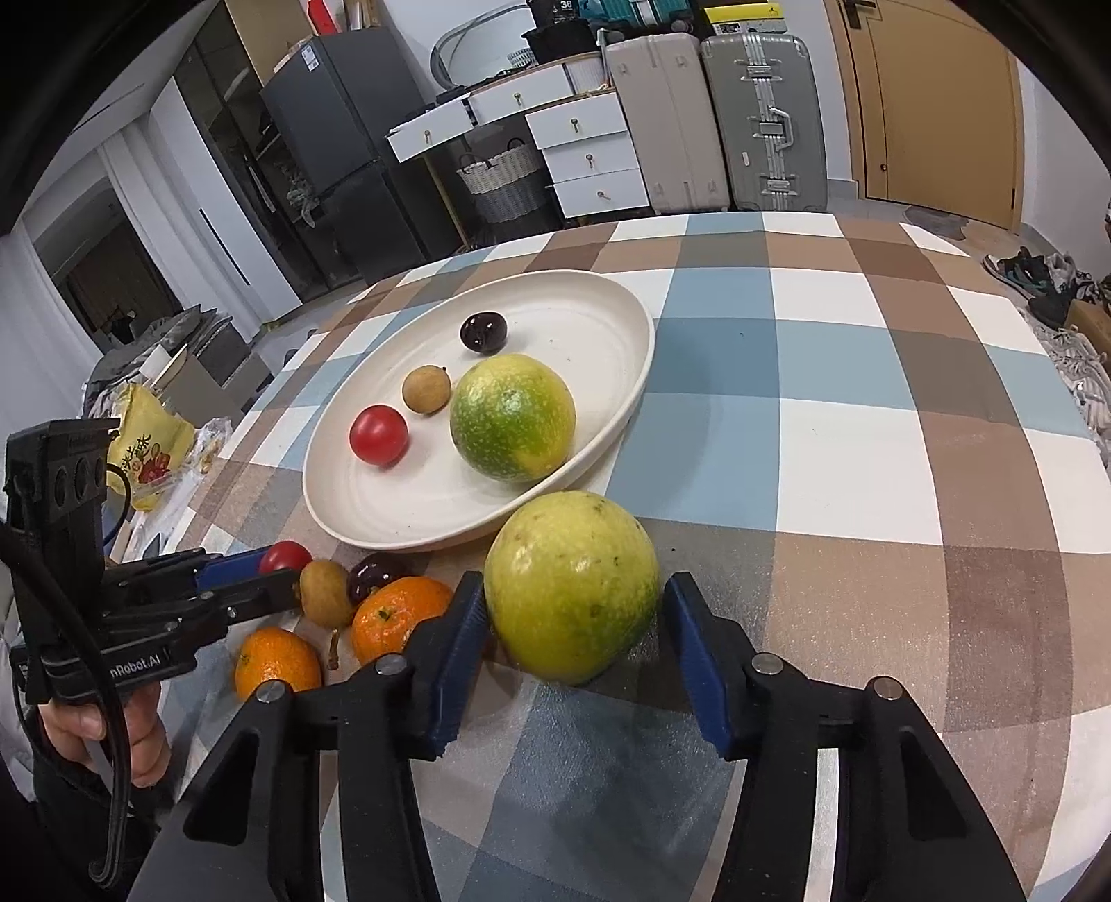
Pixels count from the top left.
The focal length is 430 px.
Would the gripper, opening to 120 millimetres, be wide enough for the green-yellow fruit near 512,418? yes
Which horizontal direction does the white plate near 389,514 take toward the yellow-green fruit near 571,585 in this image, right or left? right
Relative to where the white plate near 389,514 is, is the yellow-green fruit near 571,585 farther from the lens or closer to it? closer
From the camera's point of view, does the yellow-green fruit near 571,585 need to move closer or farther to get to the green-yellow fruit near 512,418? farther
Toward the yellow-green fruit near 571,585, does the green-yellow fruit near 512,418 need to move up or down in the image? down
